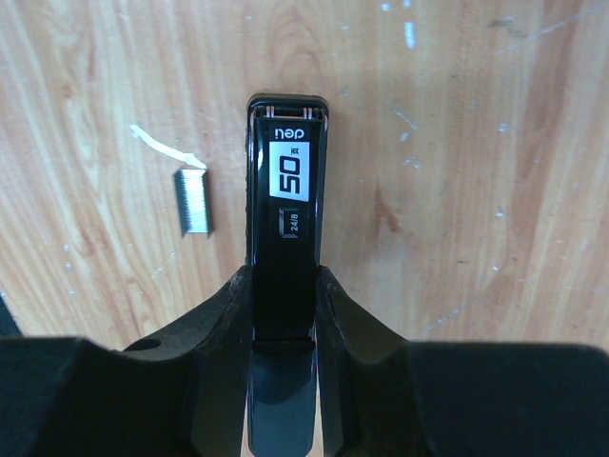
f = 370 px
what depth is the spot at <262, 43> at
Use mm. Format: JSON
Answer:
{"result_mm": 140}
whats closer to the camera the spot at <270, 310> or the spot at <238, 299>
Format: JSON
Answer:
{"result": "spot at <238, 299>"}
I want to know how far the spot at <125, 91> is from the camera. Use mm. Format: JSON
Answer:
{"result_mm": 149}
